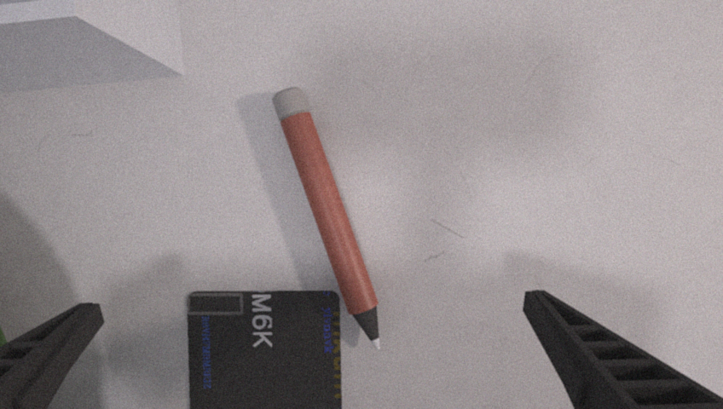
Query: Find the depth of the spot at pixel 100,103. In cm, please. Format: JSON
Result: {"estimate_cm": 17.2}
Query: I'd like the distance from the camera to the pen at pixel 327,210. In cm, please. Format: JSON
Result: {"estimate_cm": 15.7}
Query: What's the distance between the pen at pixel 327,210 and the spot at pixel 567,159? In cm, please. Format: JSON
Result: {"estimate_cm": 8.1}
